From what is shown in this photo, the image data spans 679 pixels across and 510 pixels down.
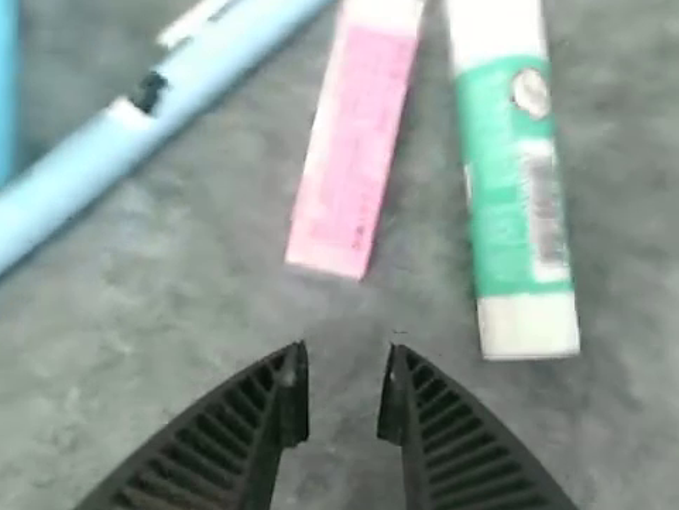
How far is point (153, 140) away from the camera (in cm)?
12.9

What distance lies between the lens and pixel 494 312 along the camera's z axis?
0.433 feet

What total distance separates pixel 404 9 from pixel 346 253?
0.05 metres

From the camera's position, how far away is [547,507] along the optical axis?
3.37 inches

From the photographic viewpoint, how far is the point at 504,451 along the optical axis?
0.10 meters

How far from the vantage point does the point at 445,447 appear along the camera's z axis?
0.10m

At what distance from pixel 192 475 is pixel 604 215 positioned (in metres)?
0.11

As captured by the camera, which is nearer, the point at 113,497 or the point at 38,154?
the point at 113,497

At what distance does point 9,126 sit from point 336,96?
0.204 ft

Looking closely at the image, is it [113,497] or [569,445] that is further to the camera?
[569,445]

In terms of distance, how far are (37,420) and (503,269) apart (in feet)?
0.32

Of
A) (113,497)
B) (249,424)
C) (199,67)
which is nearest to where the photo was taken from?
(113,497)

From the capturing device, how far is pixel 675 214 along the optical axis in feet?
0.48

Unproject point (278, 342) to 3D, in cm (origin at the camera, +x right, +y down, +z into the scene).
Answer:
(-1.3, 1.9, 13.5)

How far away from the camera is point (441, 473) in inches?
3.66

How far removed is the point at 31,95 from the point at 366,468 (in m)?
0.10

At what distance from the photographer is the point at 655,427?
14.3cm

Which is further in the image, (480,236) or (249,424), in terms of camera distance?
(480,236)

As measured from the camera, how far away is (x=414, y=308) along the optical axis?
0.455ft

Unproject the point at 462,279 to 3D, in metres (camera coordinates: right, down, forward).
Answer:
(0.027, 0.005, 0.140)

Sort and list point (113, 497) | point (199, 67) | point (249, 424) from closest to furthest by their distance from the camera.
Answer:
point (113, 497) < point (249, 424) < point (199, 67)

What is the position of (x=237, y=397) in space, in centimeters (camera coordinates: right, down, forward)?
(-1.8, 2.5, 11.1)
